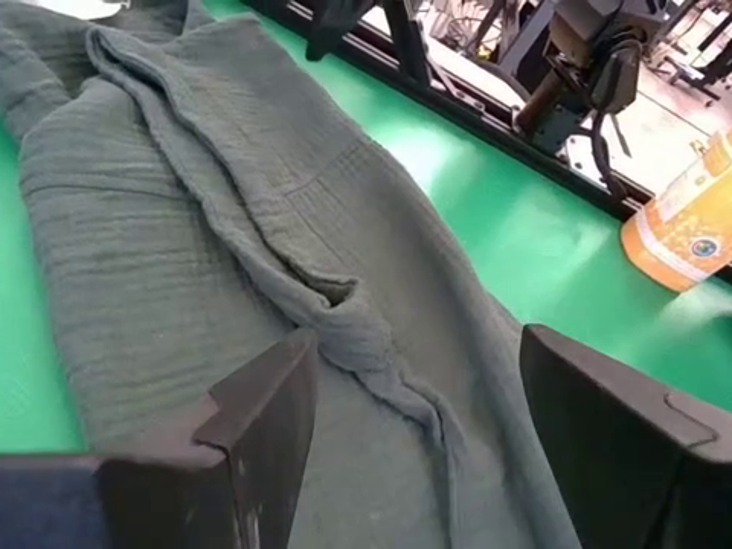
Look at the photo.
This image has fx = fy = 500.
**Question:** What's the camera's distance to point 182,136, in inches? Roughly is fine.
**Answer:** 10

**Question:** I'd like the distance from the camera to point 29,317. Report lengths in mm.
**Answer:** 200

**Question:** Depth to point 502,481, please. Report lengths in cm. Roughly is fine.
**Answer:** 23

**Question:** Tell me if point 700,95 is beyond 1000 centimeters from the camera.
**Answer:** No.

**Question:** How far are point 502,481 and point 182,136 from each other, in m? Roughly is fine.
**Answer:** 0.23

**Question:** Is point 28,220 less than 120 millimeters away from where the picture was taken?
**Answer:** No.

